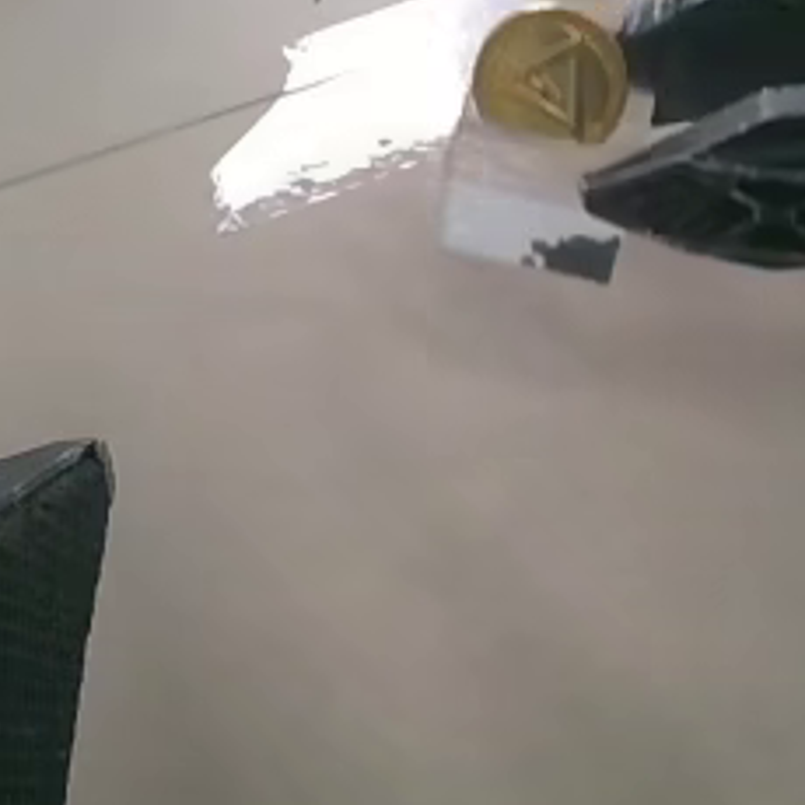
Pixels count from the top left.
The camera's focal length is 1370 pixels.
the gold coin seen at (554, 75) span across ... 2.5 centimetres.
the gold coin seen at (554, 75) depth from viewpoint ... 22.4 centimetres.
